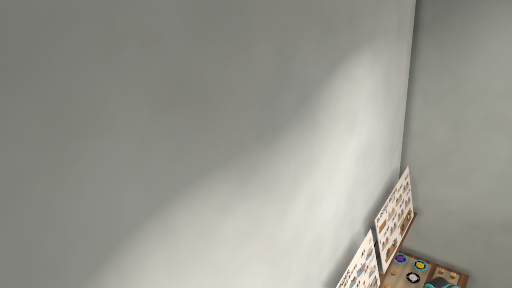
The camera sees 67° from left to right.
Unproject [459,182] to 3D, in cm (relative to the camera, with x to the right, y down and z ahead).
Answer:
(93.8, 17.7, 179.1)

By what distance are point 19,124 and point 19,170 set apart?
0.052 metres

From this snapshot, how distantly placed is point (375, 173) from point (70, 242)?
1.317 m

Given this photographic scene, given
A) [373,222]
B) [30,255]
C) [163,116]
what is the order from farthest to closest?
1. [373,222]
2. [163,116]
3. [30,255]

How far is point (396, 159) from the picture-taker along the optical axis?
1.838 meters

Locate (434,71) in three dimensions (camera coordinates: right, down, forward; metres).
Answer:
(0.739, -0.300, 1.608)

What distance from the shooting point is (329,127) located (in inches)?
43.50

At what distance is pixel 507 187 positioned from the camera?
1.672m

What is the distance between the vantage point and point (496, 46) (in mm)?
1433

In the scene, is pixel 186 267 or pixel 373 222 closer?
pixel 186 267

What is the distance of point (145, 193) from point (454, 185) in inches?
64.76

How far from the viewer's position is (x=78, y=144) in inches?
18.96

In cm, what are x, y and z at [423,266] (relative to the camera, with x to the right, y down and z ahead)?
(88.6, 64.8, 205.4)

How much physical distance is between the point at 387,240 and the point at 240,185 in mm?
1141

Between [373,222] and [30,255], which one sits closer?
[30,255]

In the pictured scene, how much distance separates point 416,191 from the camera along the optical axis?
76.85 inches

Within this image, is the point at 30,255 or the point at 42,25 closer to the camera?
the point at 42,25

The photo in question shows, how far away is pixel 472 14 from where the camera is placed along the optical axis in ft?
4.681

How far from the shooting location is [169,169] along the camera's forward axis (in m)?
0.621

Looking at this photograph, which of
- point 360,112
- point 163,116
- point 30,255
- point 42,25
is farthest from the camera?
point 360,112

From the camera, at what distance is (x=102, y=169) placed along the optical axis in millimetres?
518

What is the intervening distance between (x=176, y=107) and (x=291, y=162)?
429 mm

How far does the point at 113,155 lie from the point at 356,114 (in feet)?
2.967
